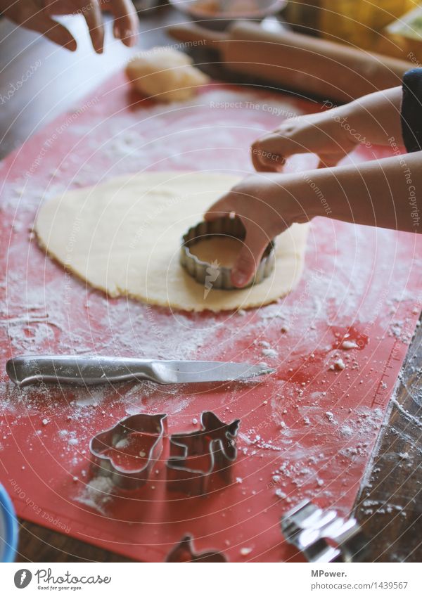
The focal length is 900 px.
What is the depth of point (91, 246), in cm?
78.0
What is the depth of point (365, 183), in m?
0.658
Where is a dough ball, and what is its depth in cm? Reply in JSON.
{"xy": [164, 74], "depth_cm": 95.3}
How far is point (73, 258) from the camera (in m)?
0.767
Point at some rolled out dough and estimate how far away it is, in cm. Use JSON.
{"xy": [150, 239], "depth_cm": 78.6}
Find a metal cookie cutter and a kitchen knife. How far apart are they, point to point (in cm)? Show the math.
Metal cookie cutter: pixel (214, 268), depth ≈ 72.8 cm
Kitchen knife: pixel (124, 369), depth ≈ 66.0 cm
Offset across the image ≈ 10.1 cm
Depth offset = 72.8 − 66.0 = 6.8 cm
Distance = √(offset across the image² + depth offset²) = √(10.1² + 6.8²) = 12.2 cm
